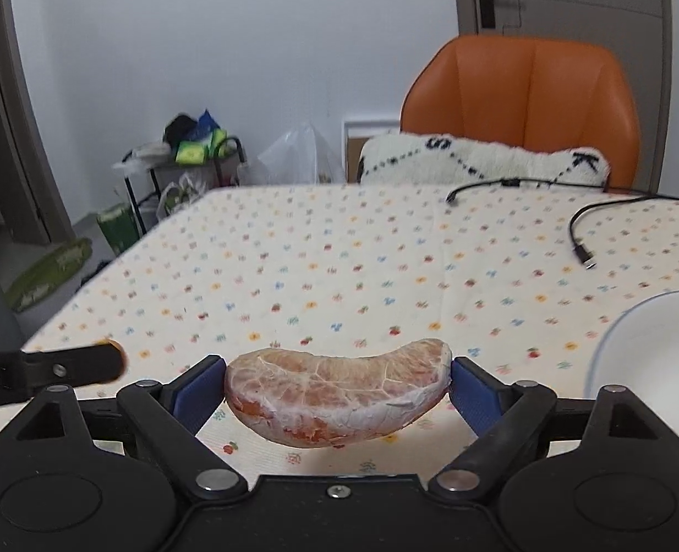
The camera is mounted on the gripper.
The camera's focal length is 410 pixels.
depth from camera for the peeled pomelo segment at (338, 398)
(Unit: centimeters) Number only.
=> 10.8
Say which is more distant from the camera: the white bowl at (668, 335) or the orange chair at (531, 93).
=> orange chair
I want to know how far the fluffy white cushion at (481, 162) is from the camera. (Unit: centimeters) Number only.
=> 67.1
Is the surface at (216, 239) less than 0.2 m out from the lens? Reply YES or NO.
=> NO.
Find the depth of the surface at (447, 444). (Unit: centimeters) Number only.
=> 18.1
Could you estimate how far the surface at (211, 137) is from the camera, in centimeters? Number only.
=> 171.0
